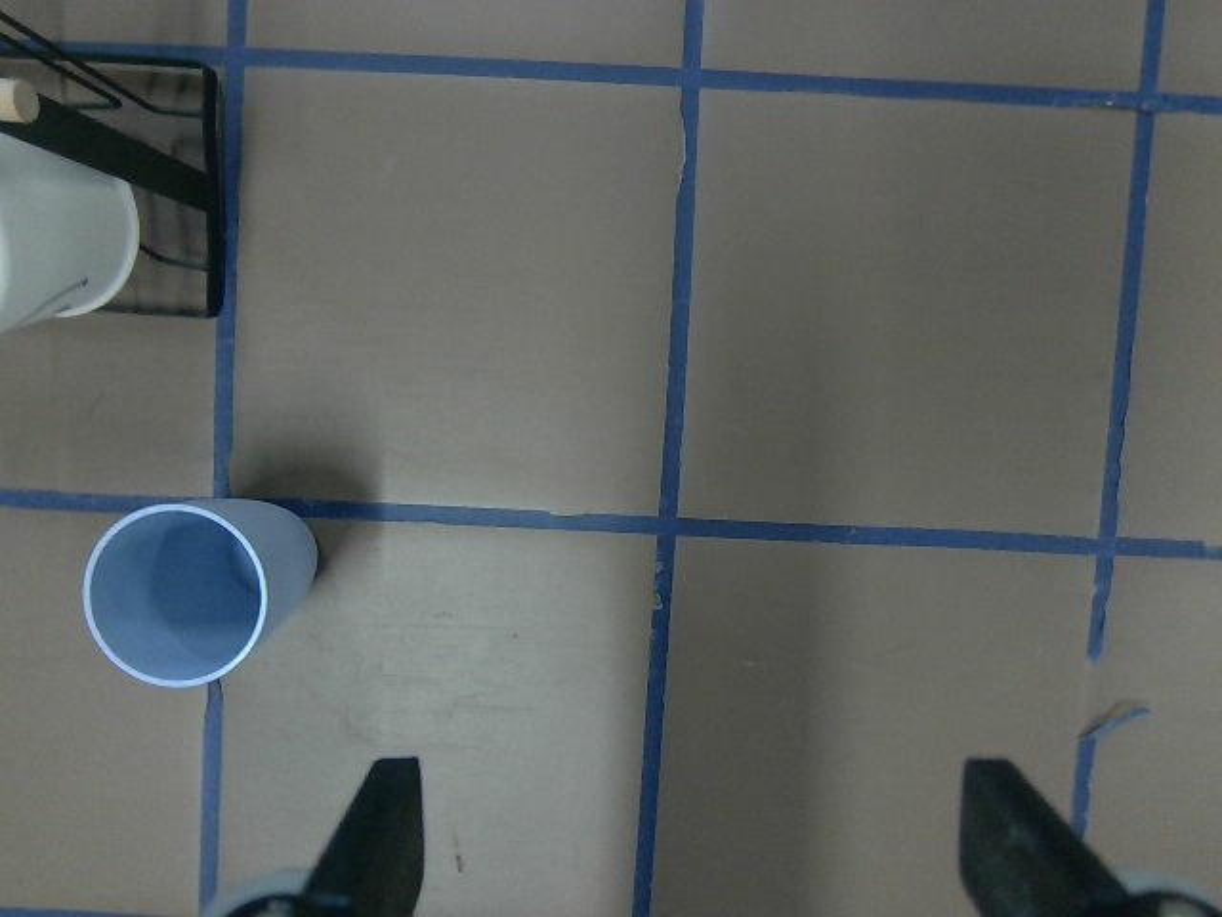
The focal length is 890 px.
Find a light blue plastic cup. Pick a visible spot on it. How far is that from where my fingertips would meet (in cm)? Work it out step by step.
Where the fingertips would meet: at (684, 779), depth: about 16.0 cm
Light blue plastic cup: at (193, 581), depth: about 45.4 cm
Ahead = object depth - fingertip depth = 45.4 - 16.0 = 29.4 cm
Right of the fingertips: about -22.9 cm
Down from the fingertips: about 0.4 cm
Straight-line distance = sqrt(ahead^2 + right^2 + down^2) = sqrt(29.4^2 + (-22.9)^2 + 0.4^2) = 37.3 cm
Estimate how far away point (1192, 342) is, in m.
0.479
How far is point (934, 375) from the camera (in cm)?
47.9
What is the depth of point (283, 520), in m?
0.448
